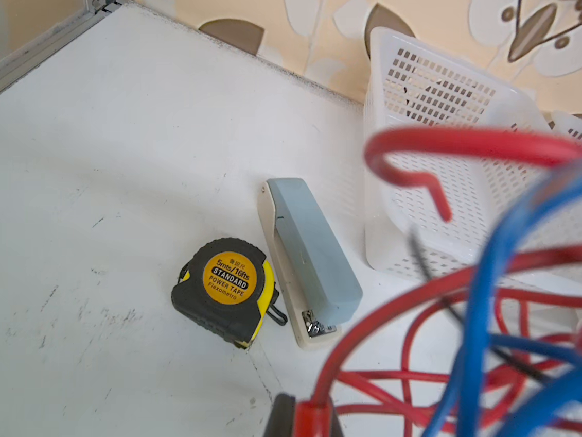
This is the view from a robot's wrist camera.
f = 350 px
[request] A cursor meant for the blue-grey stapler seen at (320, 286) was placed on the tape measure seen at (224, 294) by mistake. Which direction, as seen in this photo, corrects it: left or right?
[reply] Right
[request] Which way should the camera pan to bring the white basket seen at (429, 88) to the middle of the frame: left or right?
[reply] Right
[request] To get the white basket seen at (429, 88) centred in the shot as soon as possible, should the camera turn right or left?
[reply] Right
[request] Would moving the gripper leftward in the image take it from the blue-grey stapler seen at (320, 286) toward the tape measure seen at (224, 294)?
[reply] Yes
